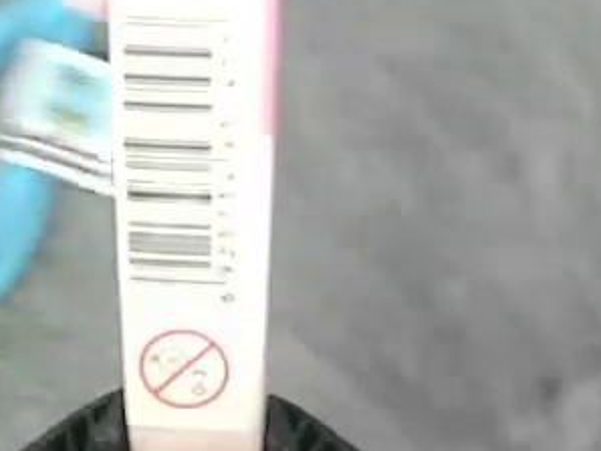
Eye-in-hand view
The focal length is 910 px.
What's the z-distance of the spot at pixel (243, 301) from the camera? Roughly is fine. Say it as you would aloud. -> Four inches.
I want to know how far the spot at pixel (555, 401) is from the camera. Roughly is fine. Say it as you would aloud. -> Ten inches.
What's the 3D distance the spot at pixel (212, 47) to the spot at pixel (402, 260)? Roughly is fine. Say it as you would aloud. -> Six inches.
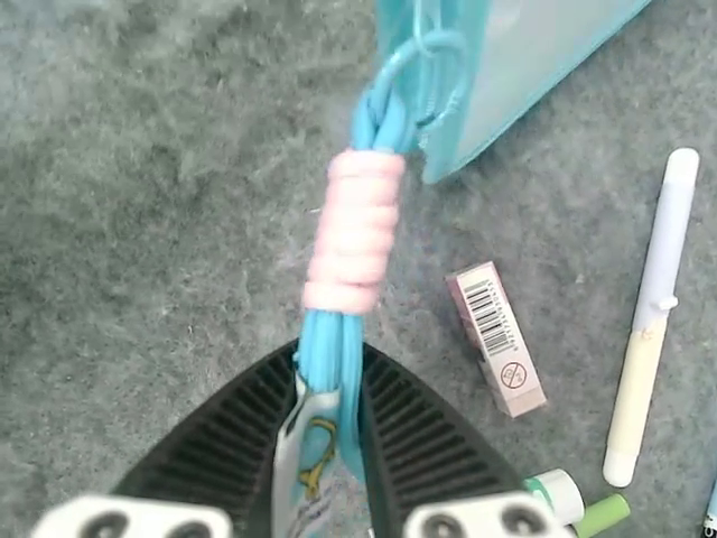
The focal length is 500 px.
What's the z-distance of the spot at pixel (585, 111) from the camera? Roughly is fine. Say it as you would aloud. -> Eight inches.
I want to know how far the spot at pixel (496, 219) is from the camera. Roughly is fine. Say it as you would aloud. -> Eight inches.
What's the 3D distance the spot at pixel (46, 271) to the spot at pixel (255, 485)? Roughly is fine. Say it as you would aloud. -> Five inches.
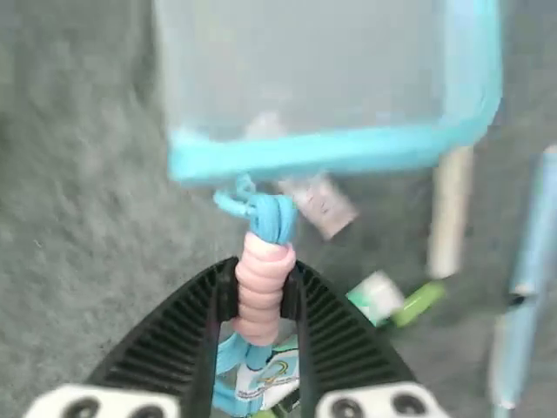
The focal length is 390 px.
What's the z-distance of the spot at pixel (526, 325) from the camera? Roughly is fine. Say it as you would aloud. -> Eight inches.
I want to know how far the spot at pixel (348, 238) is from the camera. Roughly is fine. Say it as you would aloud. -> Seven inches.
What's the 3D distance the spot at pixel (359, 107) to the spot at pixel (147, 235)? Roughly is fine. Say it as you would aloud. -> Four inches.
